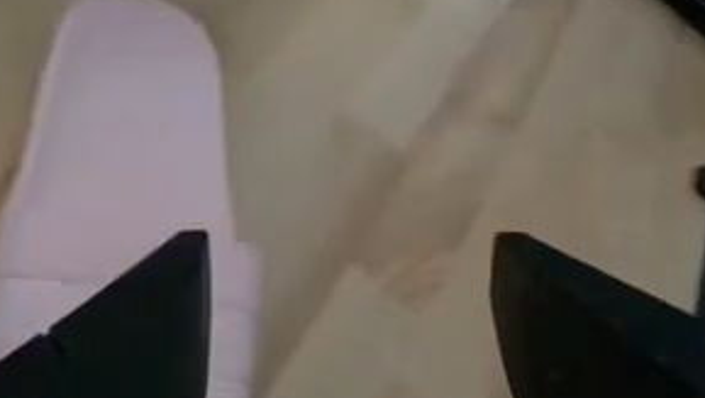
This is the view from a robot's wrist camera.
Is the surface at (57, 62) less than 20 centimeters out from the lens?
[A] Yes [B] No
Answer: B
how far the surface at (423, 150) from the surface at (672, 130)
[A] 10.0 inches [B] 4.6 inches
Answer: A
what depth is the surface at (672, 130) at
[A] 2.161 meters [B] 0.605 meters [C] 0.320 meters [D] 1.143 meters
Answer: B
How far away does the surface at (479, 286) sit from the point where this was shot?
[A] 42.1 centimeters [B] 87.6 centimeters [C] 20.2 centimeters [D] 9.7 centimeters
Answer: A
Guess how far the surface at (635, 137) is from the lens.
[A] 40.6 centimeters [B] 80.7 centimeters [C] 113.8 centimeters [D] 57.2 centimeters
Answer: D
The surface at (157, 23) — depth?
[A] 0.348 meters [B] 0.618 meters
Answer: A
